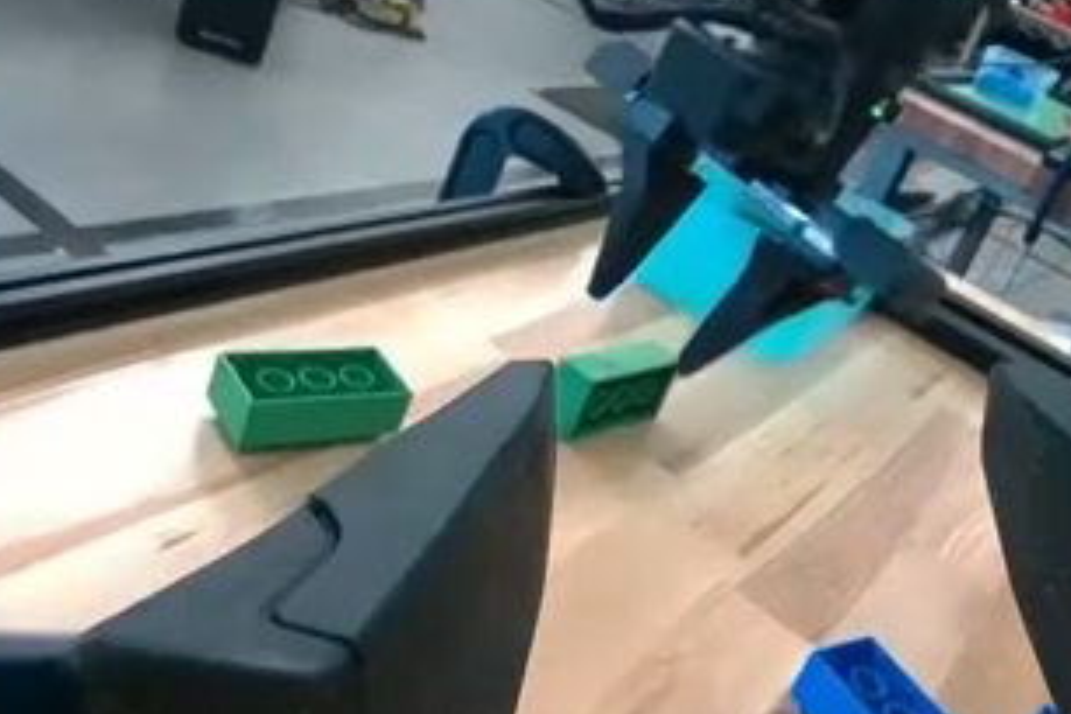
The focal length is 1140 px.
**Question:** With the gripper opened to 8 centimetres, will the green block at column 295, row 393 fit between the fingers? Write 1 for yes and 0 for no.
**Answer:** 1

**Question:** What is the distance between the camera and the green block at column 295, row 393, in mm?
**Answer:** Approximately 402 millimetres

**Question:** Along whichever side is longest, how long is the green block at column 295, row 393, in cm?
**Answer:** Approximately 6.8 centimetres

